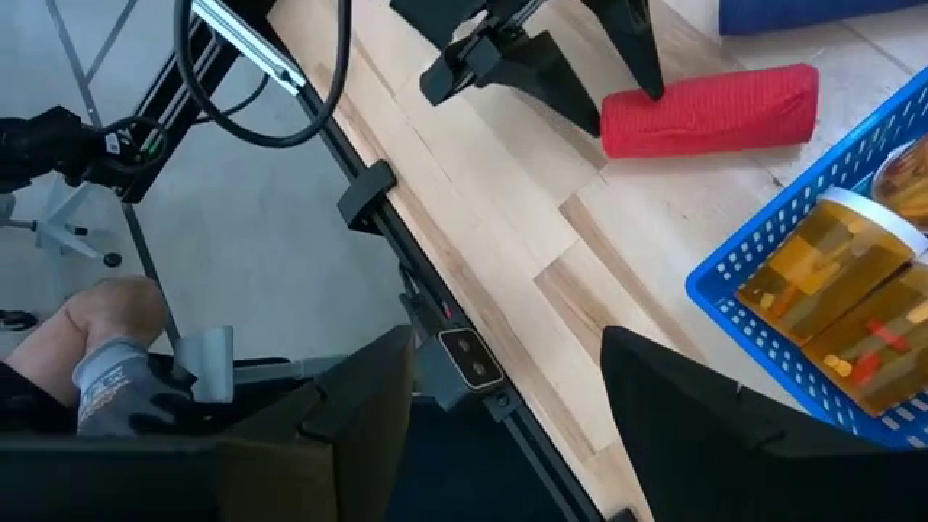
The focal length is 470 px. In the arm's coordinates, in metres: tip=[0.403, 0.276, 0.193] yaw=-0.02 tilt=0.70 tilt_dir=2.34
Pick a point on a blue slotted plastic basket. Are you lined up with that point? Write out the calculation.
Blue slotted plastic basket: at (893, 125)
Where the gripper would land if lowered straight down: (655, 331)
Gap right in the image ≈ 0.109 m
Gap up in the image ≈ 0.094 m
Image right, in the arm's axes = (cos(yaw), sin(yaw)) = (cos(-0.02), sin(-0.02)) = (1.000, -0.020)
Image up, in the arm's axes = (-sin(yaw), cos(yaw)) = (0.020, 1.000)
Move = gap right · image right + gap up · image up = 0.109 · (1.000, -0.020) + 0.094 · (0.020, 1.000) = (0.111, 0.092) m
Goal = tip + move = (0.403, 0.276) + (0.111, 0.092) = (0.514, 0.368) m
Length of the move = √(0.111² + 0.092²) = 0.144 m
Lined up (within 0.02 m)? 0.144 ≥ 0.02, so no
